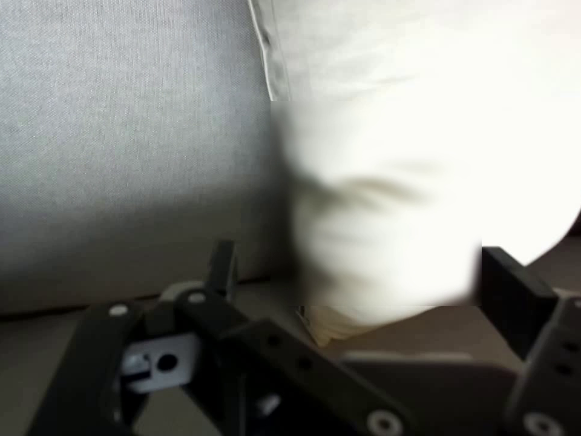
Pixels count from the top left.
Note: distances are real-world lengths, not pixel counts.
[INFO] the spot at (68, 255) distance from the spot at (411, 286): 0.270 m
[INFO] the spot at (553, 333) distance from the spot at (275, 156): 0.291 m
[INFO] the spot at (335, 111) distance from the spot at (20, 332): 0.302 m
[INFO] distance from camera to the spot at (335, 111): 0.260 m
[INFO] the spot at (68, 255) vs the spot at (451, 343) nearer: The spot at (68, 255)
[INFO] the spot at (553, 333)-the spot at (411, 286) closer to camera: The spot at (553, 333)
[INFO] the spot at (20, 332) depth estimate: 0.347 m
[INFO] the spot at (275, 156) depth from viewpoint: 0.372 m
